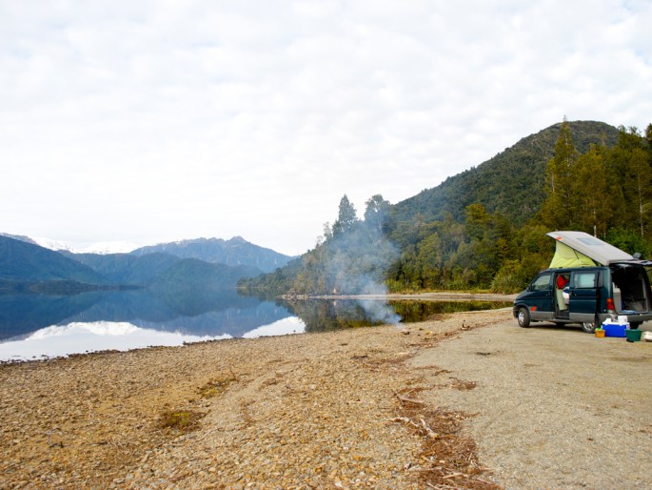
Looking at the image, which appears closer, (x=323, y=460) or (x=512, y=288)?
(x=323, y=460)

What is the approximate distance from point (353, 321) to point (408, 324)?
10.6 m

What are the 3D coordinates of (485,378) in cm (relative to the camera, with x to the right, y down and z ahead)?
(367, 307, 892)

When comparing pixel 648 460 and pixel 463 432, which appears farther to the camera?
pixel 463 432

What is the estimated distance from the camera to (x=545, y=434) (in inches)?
223

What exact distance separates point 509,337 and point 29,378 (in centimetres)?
2035

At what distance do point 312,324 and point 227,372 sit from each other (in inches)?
1051

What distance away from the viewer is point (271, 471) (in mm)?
5491

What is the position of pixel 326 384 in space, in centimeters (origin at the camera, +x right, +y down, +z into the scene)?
(3, 358, 1001)

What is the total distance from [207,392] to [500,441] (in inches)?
387

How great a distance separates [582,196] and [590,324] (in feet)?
122

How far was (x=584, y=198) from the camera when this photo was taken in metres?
44.8

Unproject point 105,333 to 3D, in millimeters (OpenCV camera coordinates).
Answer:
(-24004, 9604, 42584)

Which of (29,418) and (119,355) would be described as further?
(119,355)

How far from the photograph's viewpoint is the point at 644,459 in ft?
15.4

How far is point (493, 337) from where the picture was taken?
51.2ft

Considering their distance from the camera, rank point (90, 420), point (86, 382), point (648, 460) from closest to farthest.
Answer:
point (648, 460) < point (90, 420) < point (86, 382)

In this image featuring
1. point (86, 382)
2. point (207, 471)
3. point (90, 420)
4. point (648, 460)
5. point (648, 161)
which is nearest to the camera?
point (648, 460)

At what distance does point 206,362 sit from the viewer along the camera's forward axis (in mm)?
18846

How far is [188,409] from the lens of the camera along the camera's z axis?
35.3 ft

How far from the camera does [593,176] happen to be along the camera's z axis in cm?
4372

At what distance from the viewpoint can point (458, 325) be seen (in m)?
23.2

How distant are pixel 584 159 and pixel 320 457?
59.2m
